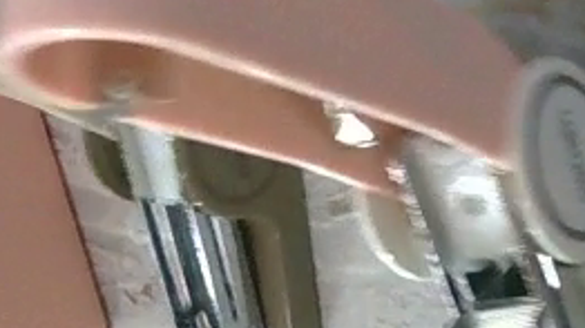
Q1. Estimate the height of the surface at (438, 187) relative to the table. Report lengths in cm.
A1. 2.1

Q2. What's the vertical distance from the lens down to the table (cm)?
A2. 11.1

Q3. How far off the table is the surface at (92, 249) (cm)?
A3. 0.0

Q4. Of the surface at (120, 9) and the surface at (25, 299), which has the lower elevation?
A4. surface at (25, 299)

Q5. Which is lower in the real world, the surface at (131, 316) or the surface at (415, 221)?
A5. surface at (131, 316)

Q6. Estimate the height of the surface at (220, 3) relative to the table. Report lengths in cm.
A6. 5.9

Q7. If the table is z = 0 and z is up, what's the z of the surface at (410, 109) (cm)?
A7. 4.0

